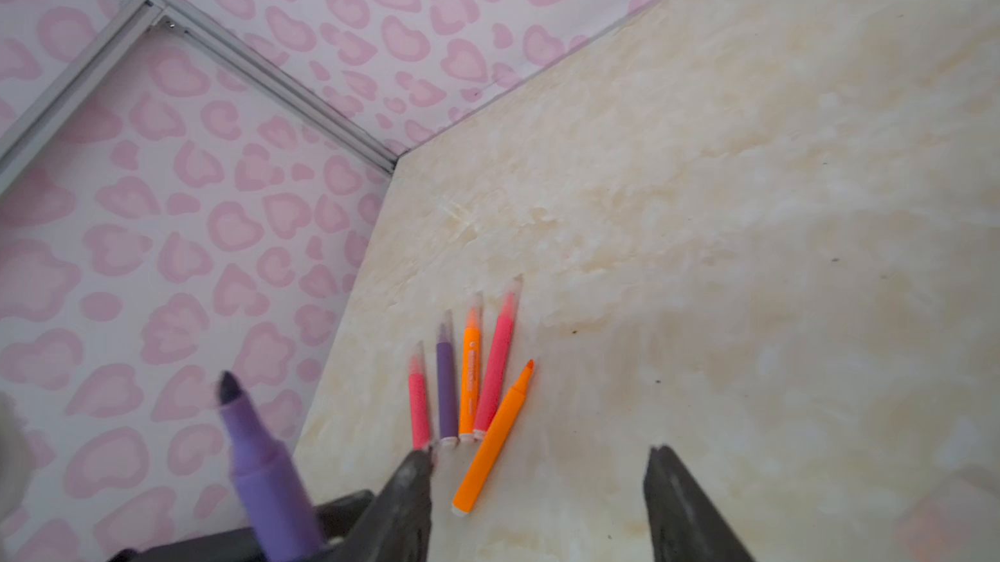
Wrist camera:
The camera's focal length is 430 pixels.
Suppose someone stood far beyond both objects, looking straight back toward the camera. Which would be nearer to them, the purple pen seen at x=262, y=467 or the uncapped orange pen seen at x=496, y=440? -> The uncapped orange pen.
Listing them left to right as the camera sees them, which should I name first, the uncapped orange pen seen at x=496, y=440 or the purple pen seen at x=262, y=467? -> The purple pen.
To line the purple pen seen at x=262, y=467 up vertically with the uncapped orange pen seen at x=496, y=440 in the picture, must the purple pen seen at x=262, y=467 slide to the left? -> No.
